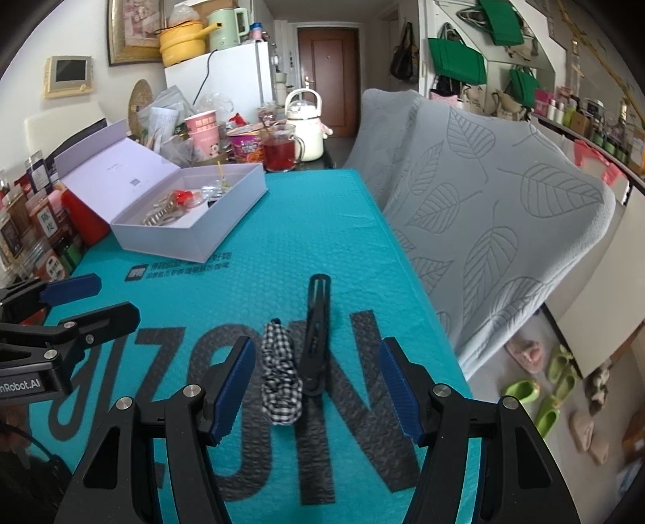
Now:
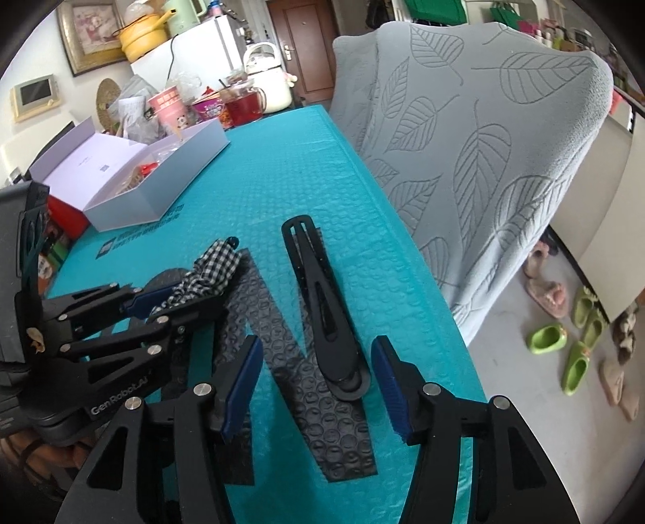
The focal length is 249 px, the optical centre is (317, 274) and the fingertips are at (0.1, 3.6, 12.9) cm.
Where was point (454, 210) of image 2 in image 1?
[460, 292]
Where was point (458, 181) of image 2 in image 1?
[468, 268]
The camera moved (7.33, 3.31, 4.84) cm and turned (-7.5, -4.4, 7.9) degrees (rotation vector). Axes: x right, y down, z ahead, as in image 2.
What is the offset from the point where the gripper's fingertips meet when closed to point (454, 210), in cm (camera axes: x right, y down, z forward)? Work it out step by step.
In image 1: (460, 292)
Lens distortion: too large to triangulate
Estimated depth ≈ 27.4 cm
Right of the camera ≈ 17.4 cm
Down from the camera ≈ -8.2 cm
From the fingertips = (right, down, depth) - fingertips = (17.4, -8.2, 27.4) - (0.1, 3.6, 12.9) = (17.3, -11.8, 14.5) cm
Between the fingers? no
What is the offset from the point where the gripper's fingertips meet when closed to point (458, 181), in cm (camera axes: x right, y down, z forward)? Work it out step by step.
In image 1: (468, 268)
Lens distortion: noticeable, but triangulation still works here
With the camera's turn undone = (468, 268) rotated by (7.5, 4.4, -7.9) degrees = (494, 210)
Shift in x = 494 - 458 = 36 px
Pixels from centre = 494 - 317 = 177 px
Depth = (focal length · move right - pixels from centre · move ahead) / shift = (249 · 7.33 - 177 · 4.84) / 36 = (1825.17 - 856.68) / 36 = 968.49 / 36 = 26.9 cm
Right of the camera ≈ 18.4 cm
Down from the camera ≈ -12.2 cm
From the fingertips = (right, down, depth) - fingertips = (18.4, -12.2, 26.9) - (0.1, 3.6, 12.9) = (18.3, -15.8, 14.0) cm
Between the fingers? no
